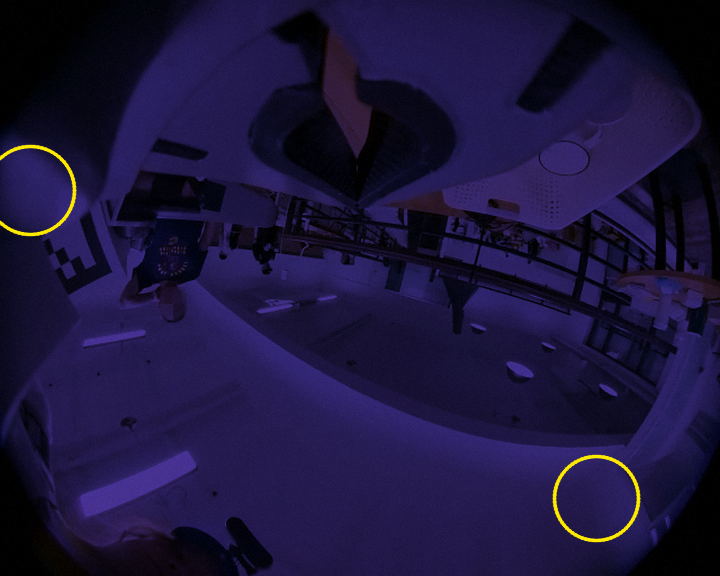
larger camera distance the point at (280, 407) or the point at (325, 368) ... point at (280, 407)
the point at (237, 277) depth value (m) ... 4.23
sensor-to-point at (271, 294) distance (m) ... 5.31
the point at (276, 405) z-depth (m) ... 1.88
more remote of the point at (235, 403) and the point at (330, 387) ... point at (235, 403)
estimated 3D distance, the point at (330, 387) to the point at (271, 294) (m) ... 4.77
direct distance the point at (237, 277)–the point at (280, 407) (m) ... 3.93
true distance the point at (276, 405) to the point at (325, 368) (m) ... 1.19
